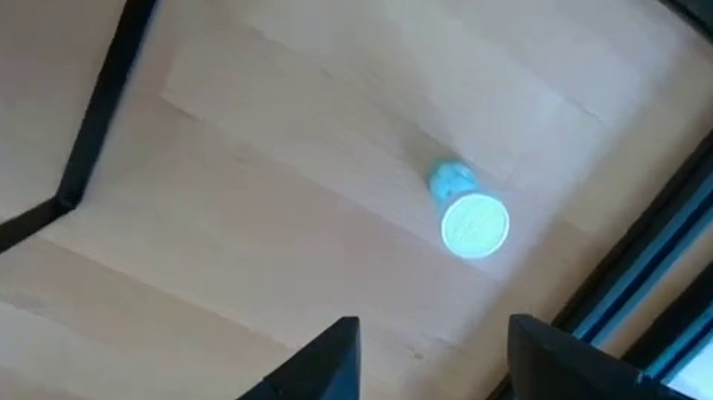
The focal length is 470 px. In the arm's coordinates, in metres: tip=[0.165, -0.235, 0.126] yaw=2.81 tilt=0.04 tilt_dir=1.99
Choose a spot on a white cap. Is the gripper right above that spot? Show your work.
White cap: pixel (474, 223)
Where the gripper would land: (402, 190)
Error right in the picture: about 0.023 m
Error up in the picture: about 0.003 m
Picture right, in the arm's axes = (cos(yaw), sin(yaw)) = (cos(2.81), sin(2.81)) = (-0.946, 0.326)
Picture up, in the arm's axes = (-sin(yaw), cos(yaw)) = (-0.326, -0.946)
Move = error right * picture right + error up * picture up = 0.023 * (-0.946, 0.326) + 0.003 * (-0.326, -0.946) = (-0.023, 0.005) m
Target = tip + move = (0.165, -0.235) + (-0.023, 0.005) = (0.142, -0.230) m
Length of the move = sqrt((-0.023)^2 + 0.005^2) = 0.024 m
Lined up (within 0.02 m)? 0.024 >= 0.02, so no
